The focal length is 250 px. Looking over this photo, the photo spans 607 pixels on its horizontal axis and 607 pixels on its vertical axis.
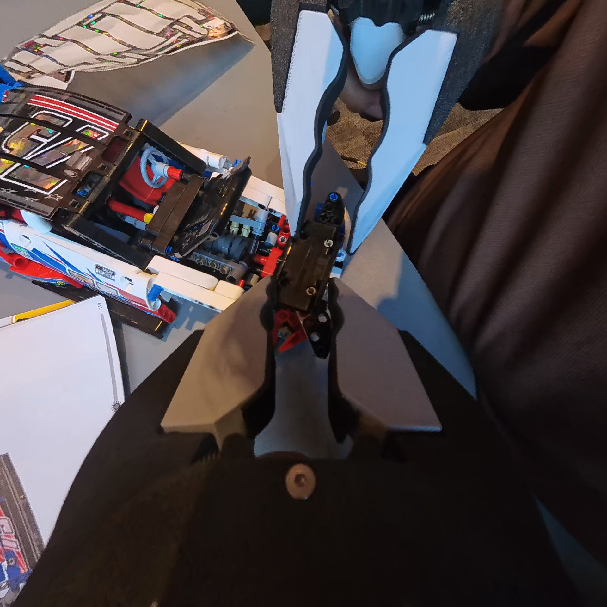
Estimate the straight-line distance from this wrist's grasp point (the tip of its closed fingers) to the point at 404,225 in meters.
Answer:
0.13

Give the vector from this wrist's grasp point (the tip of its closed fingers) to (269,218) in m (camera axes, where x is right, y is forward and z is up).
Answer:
(-0.023, 0.021, 0.043)

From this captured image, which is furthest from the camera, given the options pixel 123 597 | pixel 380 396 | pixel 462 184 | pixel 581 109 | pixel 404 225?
pixel 404 225

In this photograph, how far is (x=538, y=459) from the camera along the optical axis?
14.3cm

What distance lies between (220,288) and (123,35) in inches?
10.82

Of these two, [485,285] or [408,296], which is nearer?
[485,285]

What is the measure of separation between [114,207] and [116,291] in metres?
0.05

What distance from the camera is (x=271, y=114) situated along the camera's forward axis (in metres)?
0.24

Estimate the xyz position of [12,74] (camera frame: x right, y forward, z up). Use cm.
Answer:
(-23.1, 20.3, 18.2)

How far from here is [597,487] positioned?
0.12 metres

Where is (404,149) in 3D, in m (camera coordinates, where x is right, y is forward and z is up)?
(0.049, 0.124, 0.075)

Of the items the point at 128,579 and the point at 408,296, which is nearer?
the point at 128,579

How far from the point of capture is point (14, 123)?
0.14m

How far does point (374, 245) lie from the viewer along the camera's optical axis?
0.21 meters

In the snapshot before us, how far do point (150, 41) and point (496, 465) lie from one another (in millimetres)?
363

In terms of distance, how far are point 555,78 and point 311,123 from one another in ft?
0.42

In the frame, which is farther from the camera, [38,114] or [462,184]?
[462,184]

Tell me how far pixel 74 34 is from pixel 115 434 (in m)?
0.37

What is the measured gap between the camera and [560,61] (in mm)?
131

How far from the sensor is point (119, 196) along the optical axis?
161mm

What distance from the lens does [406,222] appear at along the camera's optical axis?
0.753 ft

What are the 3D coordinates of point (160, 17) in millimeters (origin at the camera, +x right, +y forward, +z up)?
(-135, 240, 270)

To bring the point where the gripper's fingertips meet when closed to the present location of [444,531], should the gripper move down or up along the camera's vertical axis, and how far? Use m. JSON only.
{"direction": "down", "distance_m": 0.054}

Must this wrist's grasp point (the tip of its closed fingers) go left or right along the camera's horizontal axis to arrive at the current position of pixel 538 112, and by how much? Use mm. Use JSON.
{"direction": "right", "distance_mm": 129}

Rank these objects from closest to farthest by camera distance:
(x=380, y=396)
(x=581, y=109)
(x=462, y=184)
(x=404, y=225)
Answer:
(x=380, y=396)
(x=581, y=109)
(x=462, y=184)
(x=404, y=225)

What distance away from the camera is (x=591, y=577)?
151 mm

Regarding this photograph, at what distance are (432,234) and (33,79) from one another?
30.8 centimetres
